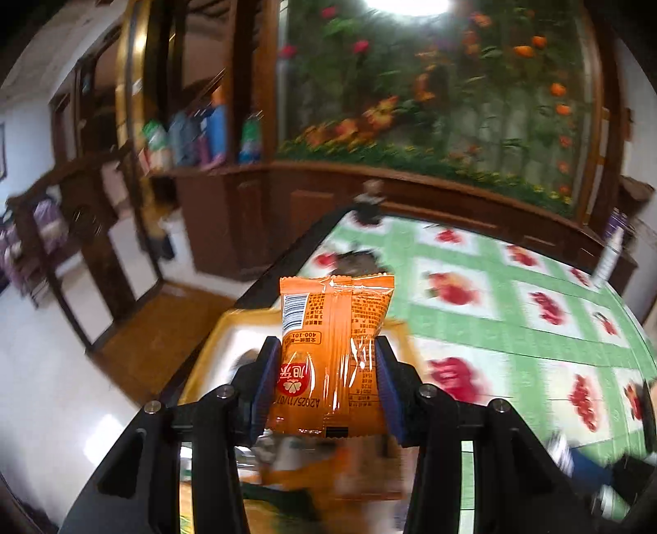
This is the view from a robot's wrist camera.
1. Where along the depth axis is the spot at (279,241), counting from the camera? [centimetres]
151.3 centimetres
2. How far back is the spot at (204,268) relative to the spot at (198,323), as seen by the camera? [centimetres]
97.1 centimetres
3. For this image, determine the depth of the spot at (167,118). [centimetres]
137.0 centimetres
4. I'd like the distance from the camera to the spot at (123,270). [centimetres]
59.1 centimetres
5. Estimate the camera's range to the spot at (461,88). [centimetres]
82.0 centimetres
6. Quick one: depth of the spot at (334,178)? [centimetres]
119.7 centimetres
